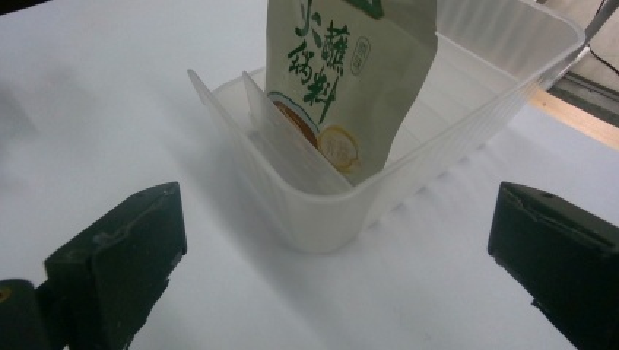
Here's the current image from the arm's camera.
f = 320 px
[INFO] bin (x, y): [466, 127]
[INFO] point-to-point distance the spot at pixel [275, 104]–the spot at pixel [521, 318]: 0.205 m
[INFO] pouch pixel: [343, 80]
